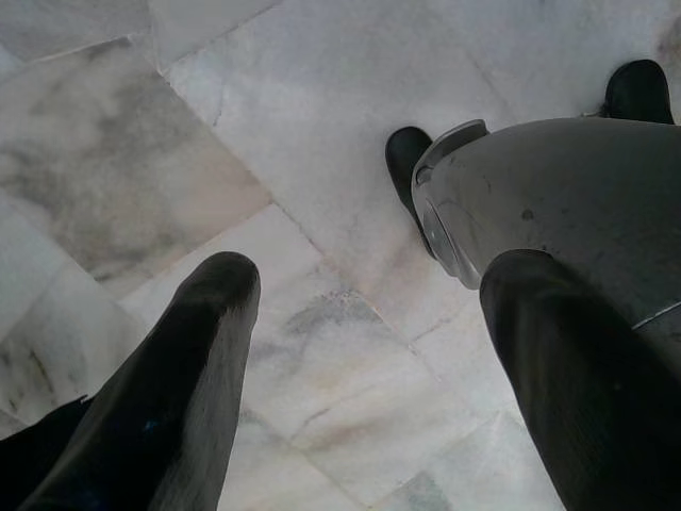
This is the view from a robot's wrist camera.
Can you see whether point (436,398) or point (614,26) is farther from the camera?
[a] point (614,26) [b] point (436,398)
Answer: b
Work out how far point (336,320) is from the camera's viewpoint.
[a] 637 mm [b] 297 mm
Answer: a
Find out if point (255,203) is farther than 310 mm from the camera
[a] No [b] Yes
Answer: b
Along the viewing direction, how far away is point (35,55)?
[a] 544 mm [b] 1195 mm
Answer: a
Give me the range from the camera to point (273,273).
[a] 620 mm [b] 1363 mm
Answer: a
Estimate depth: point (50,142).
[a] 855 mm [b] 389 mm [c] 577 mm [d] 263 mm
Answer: c
